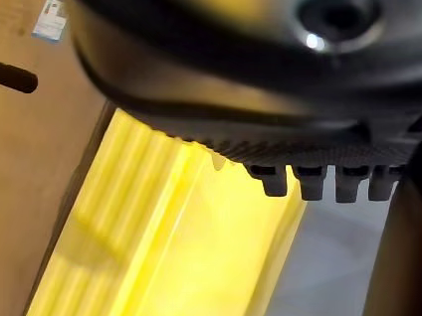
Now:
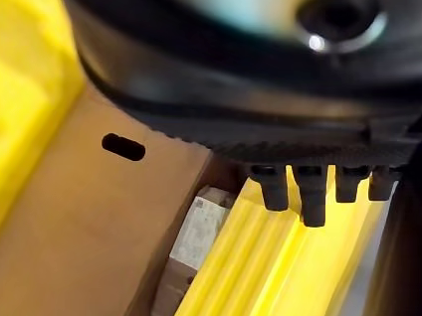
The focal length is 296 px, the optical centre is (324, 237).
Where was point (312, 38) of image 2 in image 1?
moved
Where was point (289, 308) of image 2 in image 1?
[194, 243]
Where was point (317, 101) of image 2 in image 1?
on the gripper
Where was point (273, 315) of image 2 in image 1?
[166, 249]
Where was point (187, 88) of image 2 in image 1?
on the gripper
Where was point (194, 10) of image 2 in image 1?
on the gripper
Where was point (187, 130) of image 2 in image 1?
on the gripper
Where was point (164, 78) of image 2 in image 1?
on the gripper
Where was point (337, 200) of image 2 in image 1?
on the gripper
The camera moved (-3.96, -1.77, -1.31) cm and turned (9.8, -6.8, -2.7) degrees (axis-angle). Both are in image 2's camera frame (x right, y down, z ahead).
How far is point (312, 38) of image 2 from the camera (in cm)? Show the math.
In image 1: it moved, so can't triangulate
Depth by eye ~ 4.2 cm
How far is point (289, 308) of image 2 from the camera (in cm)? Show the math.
In image 1: (194, 243)
Lens distortion: small
With the camera's turn undone = (194, 243) rotated by (-9.8, 6.8, 2.7) degrees = (231, 288)
Disparity in x = 231 - 289 = -58 px
Pixels from centre = 231 - 324 = -93 px
Depth = (focal length * move right - pixels from centre * move ahead) / disparity = (296 * (-3.96) - (-93) * (-1.31)) / (-58) = (-1172.16 - 121.83) / (-58) = -1293.99 / (-58) = 22.3 cm
